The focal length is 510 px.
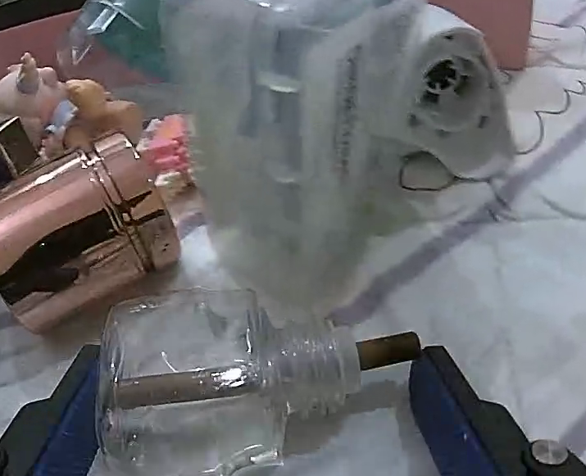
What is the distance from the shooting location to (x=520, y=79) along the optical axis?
0.194m

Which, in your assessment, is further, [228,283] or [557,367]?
[228,283]

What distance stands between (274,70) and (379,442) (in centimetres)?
8.3

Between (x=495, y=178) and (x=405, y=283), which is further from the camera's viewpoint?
(x=495, y=178)

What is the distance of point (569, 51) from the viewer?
0.670 ft

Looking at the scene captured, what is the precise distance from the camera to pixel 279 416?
0.356ft

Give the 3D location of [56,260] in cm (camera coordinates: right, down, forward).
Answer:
(-6.1, 0.6, 12.1)

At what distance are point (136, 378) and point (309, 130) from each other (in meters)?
0.066

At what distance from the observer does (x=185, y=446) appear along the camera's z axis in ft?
0.346

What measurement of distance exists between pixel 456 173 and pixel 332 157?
0.071 m

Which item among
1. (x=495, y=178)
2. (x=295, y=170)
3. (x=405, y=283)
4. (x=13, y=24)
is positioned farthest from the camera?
(x=13, y=24)

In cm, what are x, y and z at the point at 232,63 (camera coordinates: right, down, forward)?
(-1.1, -3.1, 8.7)

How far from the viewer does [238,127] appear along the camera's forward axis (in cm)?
9.8

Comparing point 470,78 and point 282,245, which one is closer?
point 282,245

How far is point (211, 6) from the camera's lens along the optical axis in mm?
81

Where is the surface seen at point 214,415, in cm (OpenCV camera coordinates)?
(-1.7, 3.9, 10.6)

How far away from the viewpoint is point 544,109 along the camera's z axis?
17.8cm

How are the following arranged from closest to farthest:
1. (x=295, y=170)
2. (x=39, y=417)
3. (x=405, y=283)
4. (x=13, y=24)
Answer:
(x=39, y=417) → (x=295, y=170) → (x=405, y=283) → (x=13, y=24)

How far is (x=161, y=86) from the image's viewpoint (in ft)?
0.699

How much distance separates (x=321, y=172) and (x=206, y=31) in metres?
0.040

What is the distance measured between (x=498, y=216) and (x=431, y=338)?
4.8 centimetres

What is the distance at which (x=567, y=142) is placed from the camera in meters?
0.165

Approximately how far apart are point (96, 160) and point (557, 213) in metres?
0.138
